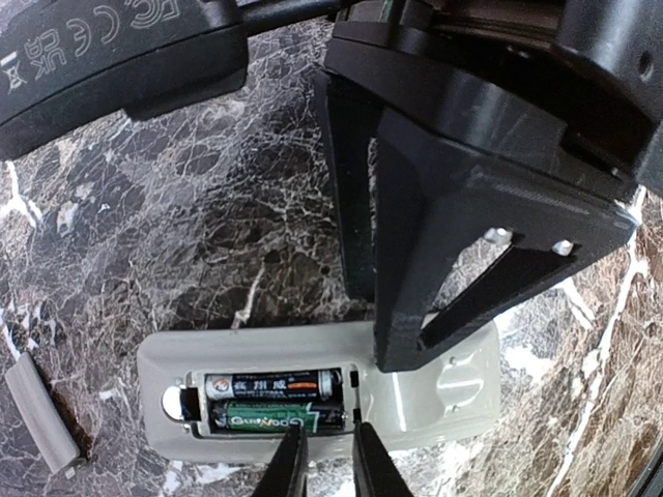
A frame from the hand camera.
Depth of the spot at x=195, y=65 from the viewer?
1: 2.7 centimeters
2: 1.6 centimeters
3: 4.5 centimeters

3

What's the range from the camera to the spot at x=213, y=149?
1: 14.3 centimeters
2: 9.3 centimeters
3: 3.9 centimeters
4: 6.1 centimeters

1

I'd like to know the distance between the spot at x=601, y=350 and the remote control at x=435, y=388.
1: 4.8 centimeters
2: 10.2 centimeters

2

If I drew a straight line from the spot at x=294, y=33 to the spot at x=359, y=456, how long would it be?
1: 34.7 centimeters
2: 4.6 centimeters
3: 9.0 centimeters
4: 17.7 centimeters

4

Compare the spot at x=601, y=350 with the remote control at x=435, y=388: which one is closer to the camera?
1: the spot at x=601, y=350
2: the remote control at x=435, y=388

2

